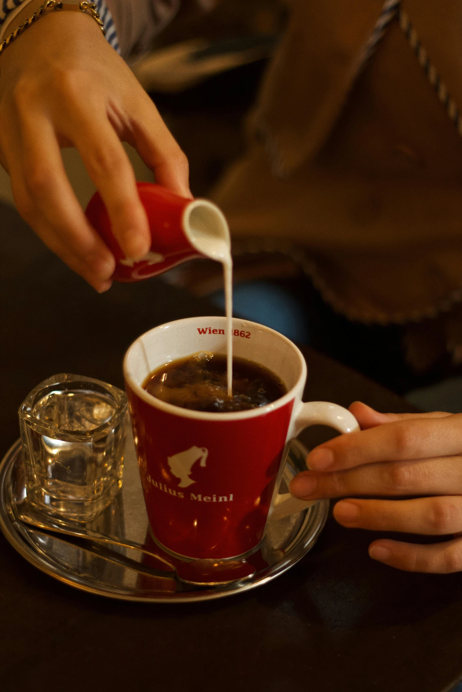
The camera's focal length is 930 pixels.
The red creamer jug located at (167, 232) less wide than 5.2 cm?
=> yep
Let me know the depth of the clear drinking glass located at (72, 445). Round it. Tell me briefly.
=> About 49 cm.
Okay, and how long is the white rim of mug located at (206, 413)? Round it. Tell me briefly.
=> Around 8 cm, longest side.
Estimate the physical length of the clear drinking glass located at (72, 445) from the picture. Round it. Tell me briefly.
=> Maybe 8 cm.
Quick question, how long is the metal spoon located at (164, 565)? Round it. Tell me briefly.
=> Roughly 12 cm at its longest.
